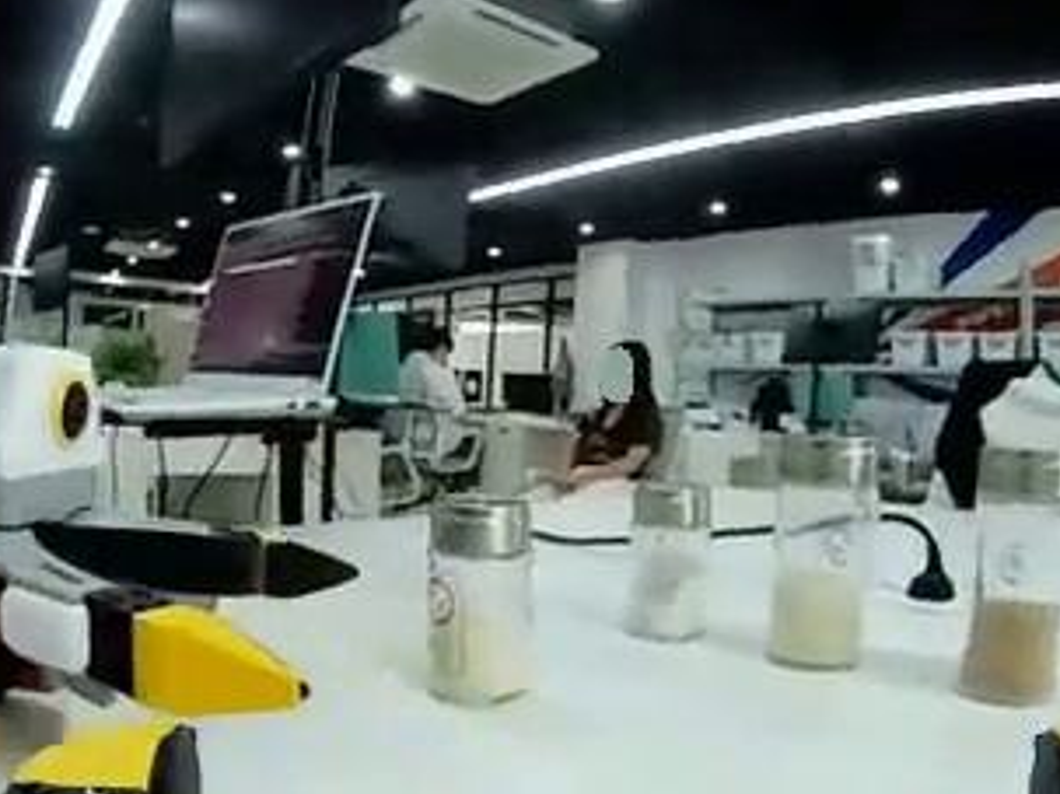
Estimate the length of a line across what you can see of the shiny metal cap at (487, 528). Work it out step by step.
Real size ≈ 4.0 cm
Opposite edges: (432, 528), (530, 528)
Apparent size = 530 - 432 = 98 px
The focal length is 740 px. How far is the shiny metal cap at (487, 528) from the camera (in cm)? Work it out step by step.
Distance from the camera = focal length · real size / apparent size = 740 · 4.0 / 98 = 30.2 cm
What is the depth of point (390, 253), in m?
2.00
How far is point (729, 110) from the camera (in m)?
4.36
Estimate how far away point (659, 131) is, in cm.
473.3
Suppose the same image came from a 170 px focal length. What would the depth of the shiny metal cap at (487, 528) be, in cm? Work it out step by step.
Distance from the camera = focal length · real size / apparent size = 170 · 4.0 / 98 = 6.9 cm
